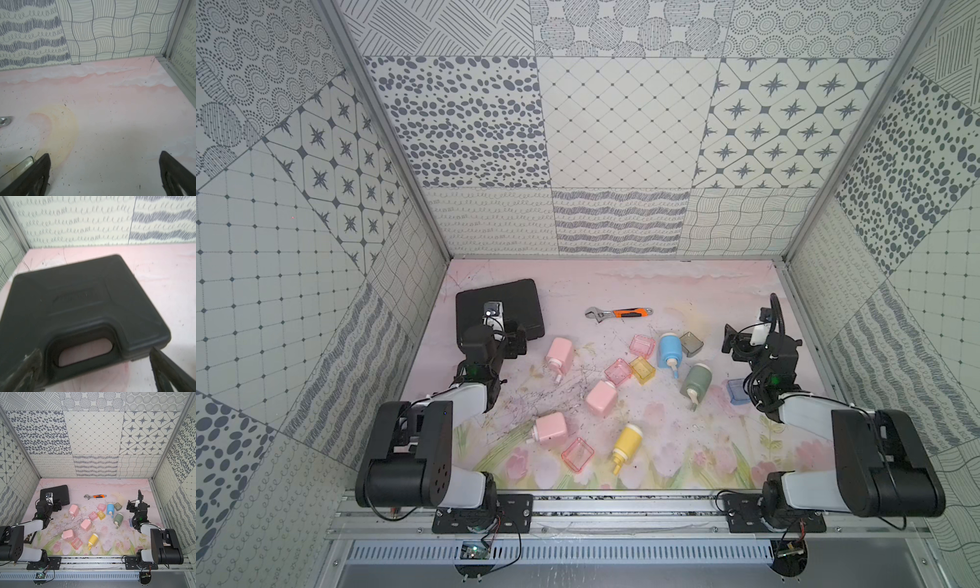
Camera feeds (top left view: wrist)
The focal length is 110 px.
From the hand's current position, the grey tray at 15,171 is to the left.
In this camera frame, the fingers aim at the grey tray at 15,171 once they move down.
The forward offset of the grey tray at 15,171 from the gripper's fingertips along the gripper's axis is 5 centimetres.
